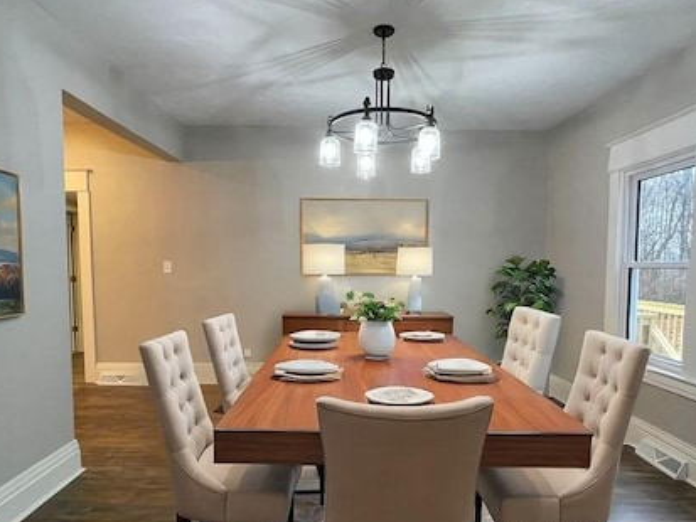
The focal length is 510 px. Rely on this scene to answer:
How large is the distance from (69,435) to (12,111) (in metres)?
1.76

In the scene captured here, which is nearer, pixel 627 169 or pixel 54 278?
pixel 54 278

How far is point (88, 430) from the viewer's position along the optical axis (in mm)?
3669

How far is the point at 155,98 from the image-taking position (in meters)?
4.06

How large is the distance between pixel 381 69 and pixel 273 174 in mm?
2419

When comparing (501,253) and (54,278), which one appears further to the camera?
(501,253)

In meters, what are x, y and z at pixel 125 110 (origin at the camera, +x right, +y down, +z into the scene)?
(-1.54, -1.03, 3.60)

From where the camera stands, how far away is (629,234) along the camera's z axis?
3.72 metres

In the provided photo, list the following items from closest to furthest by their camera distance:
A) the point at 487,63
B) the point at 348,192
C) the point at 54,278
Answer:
the point at 54,278 → the point at 487,63 → the point at 348,192

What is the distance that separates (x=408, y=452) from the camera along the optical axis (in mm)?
1143

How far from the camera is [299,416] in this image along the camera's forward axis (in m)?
1.51

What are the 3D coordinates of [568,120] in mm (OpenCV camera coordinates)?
(1978, -1245, 4590)

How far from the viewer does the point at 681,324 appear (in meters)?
3.18

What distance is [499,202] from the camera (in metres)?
5.05

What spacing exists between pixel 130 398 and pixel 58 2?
10.5ft

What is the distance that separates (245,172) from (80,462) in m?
2.97

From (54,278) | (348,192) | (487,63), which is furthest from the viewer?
(348,192)

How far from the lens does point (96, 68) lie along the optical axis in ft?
10.6

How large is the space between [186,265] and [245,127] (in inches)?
57.8

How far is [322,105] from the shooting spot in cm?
422

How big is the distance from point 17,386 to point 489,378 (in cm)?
222

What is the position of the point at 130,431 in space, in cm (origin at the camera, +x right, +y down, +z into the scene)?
(-159, 126, 365)

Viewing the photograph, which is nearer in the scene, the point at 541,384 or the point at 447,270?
the point at 541,384
